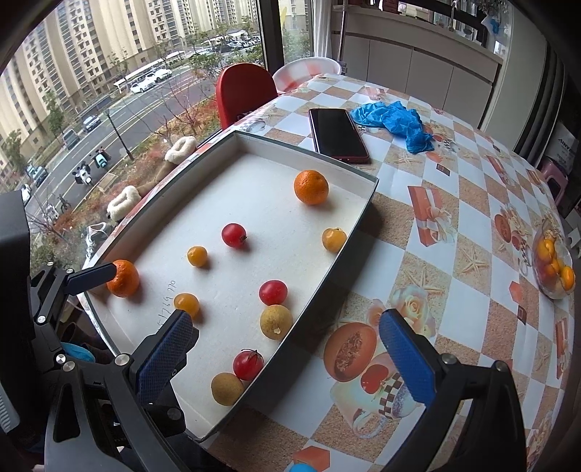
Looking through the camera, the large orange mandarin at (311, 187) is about 22.0cm away.
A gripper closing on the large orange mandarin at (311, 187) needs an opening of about 3.6cm.
